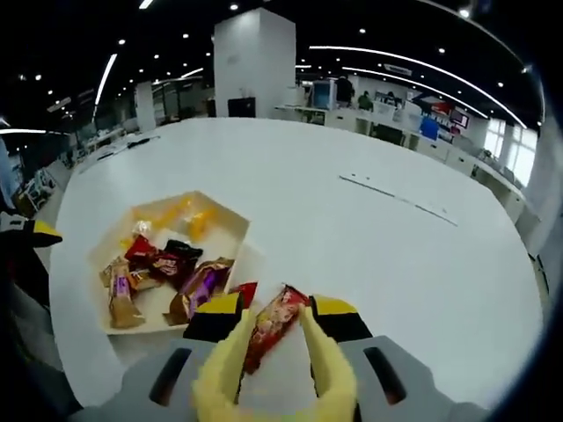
In camera coordinates, the white round desk at (396, 237) has a depth of 229 millimeters.
Of the red-and-orange wrapped snack bar at (271, 323) and the point at (167, 187), nearest the camera position is the red-and-orange wrapped snack bar at (271, 323).
Comparing the point at (239, 265) and the point at (183, 103), the smaller distance from the camera belongs to the point at (239, 265).
Seen from the camera, the point at (281, 245) lies at a depth of 219 millimeters.
Between the point at (398, 201) and the point at (421, 119), the one that comes first in depth is the point at (398, 201).
Relative to the camera, the point at (308, 90) sits at a depth of 2202 millimeters.
